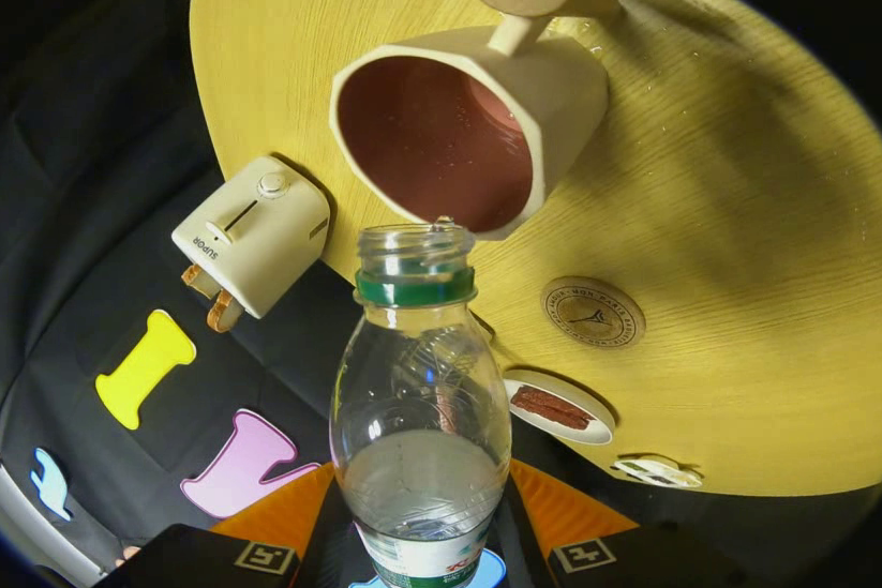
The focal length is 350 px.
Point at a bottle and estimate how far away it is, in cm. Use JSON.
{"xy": [417, 411], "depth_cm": 8.9}
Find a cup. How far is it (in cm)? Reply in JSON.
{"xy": [469, 103], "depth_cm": 14.4}
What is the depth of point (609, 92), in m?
0.12
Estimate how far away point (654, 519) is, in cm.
63.7
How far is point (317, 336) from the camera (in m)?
0.66
